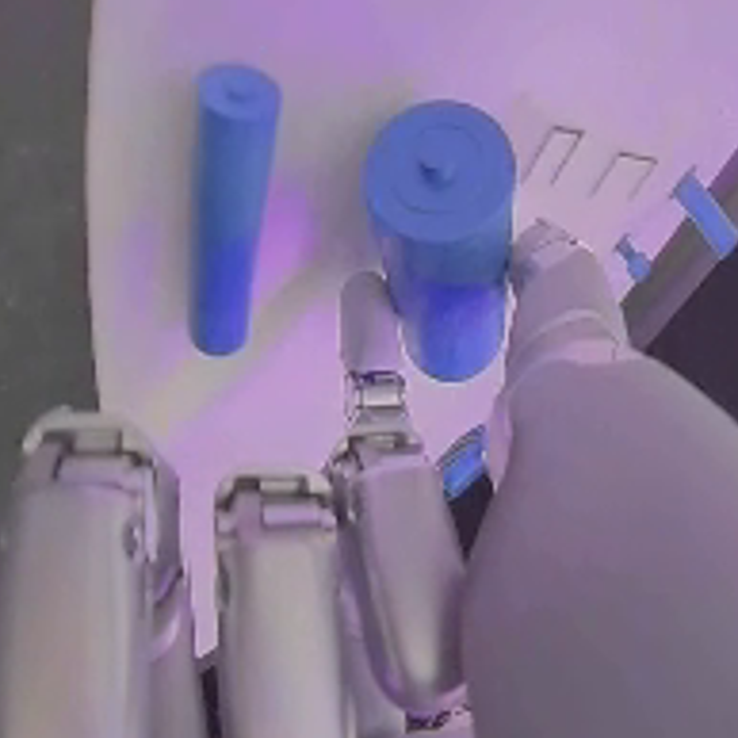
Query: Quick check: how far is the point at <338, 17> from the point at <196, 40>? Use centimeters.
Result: That's roughly 2.6 centimeters.
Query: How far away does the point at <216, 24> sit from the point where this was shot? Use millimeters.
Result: Roughly 79 millimeters.
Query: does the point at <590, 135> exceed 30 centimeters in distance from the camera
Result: no
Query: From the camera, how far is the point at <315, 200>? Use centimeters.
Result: 12.0 centimeters.
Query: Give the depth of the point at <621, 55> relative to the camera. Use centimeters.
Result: Somewhere near 14.1 centimeters.
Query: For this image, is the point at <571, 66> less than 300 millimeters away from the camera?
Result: yes
